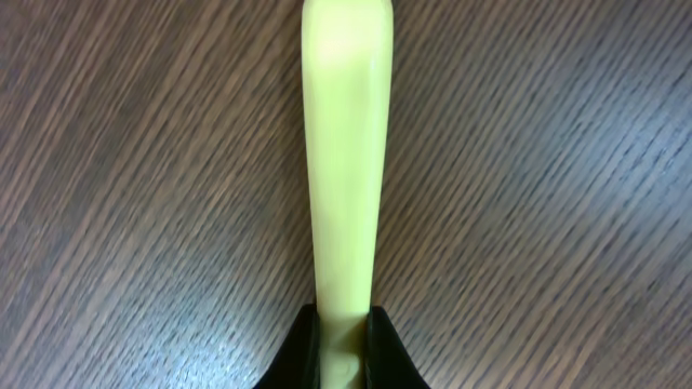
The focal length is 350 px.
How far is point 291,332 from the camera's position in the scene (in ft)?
0.246

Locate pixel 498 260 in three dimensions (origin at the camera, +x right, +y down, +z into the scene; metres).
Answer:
(0.044, 0.019, 0.097)

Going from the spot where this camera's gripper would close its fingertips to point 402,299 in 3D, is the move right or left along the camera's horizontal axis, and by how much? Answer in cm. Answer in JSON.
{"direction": "right", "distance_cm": 1.7}

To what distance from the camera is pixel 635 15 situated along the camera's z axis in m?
0.092

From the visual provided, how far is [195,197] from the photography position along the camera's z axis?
96 millimetres

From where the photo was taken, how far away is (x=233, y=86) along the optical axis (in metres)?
0.094

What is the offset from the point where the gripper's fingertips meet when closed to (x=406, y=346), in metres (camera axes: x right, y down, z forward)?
(0.018, 0.009, 0.005)

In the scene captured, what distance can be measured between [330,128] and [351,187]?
14mm

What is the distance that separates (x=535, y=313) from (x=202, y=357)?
3.77 inches

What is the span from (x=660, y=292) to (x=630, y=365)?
2.3cm

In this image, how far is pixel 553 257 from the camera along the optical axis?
0.319 ft

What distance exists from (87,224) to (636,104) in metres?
0.154

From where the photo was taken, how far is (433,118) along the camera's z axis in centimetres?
9.4

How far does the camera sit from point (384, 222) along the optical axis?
96 millimetres

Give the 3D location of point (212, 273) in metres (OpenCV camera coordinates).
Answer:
(-0.037, 0.023, 0.098)

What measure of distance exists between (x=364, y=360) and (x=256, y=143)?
0.064 meters

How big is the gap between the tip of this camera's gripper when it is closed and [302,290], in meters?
0.014

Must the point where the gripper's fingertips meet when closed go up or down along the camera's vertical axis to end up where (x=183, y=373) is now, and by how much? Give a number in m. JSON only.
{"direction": "down", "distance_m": 0.017}

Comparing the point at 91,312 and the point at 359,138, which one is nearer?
the point at 359,138

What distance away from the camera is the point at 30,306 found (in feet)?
0.326

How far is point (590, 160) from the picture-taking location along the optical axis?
9.5 centimetres

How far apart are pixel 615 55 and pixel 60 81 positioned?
14.9 centimetres

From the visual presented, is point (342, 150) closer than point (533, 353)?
Yes

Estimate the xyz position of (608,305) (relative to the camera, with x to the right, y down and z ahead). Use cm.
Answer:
(7.5, 3.2, 9.8)
